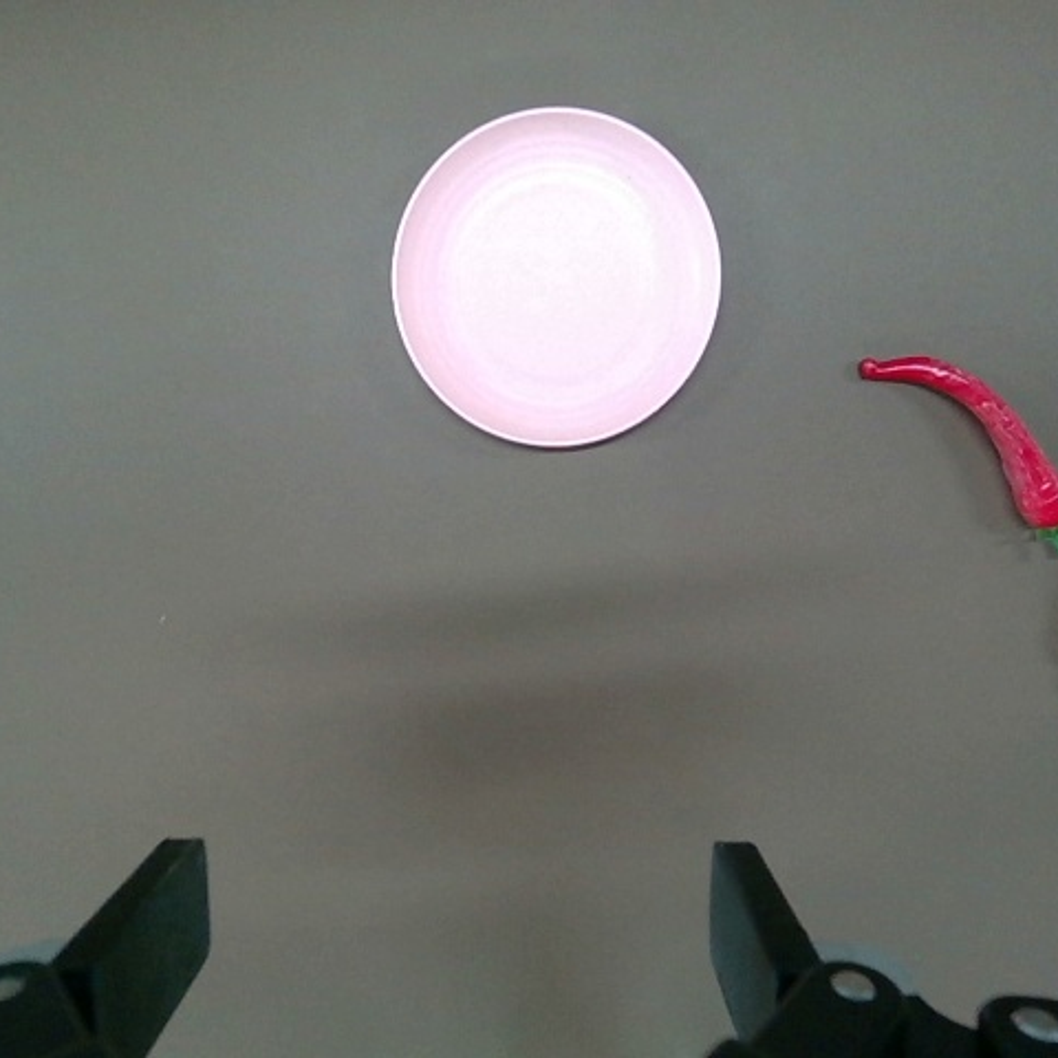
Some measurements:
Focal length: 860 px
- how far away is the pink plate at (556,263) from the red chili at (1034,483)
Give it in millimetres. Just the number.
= 323
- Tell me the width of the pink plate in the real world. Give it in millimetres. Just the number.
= 195
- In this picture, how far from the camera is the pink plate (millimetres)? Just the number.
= 523
